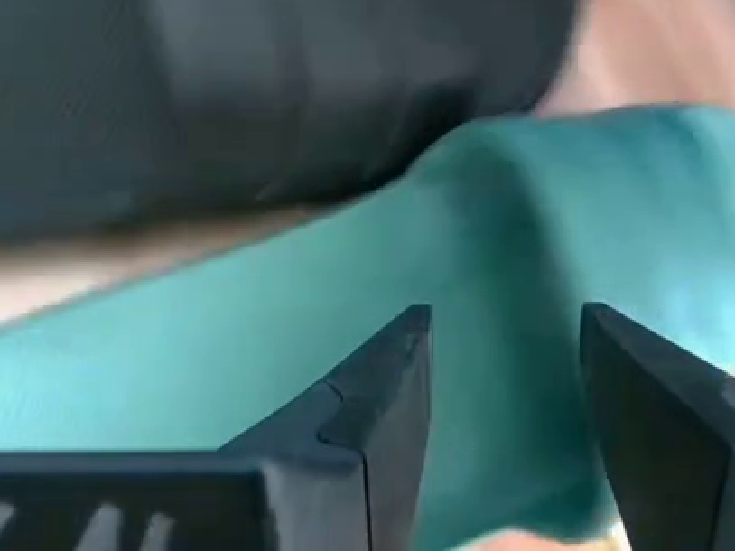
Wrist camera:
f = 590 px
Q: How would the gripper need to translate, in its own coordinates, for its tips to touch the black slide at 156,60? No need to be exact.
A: 80 millimetres left / 45 millimetres up / 42 millimetres forward
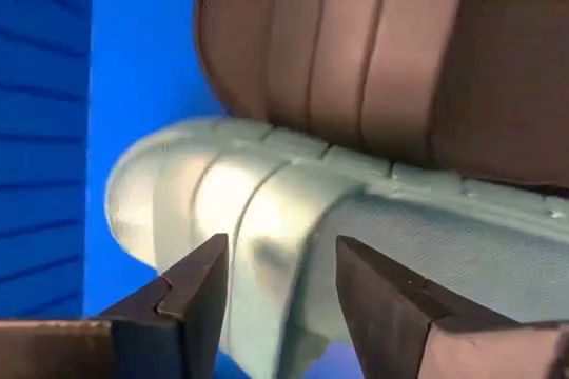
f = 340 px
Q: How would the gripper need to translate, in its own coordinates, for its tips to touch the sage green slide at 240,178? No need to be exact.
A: 16 millimetres left / 19 millimetres up / 18 millimetres forward
